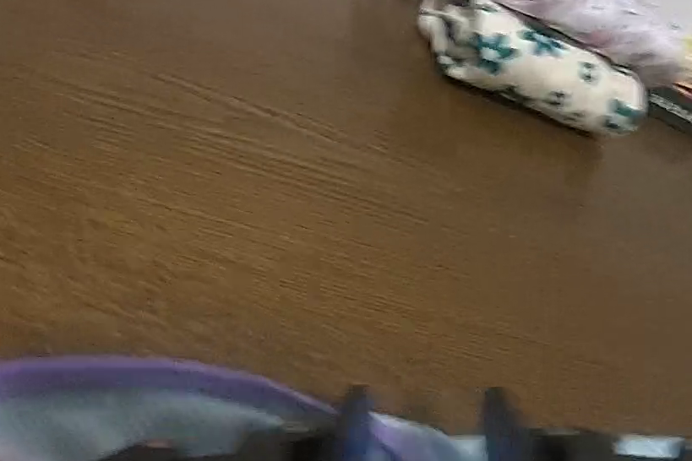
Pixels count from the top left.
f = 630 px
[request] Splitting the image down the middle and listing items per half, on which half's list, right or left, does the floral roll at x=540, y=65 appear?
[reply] right
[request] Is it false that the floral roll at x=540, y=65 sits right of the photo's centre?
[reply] no
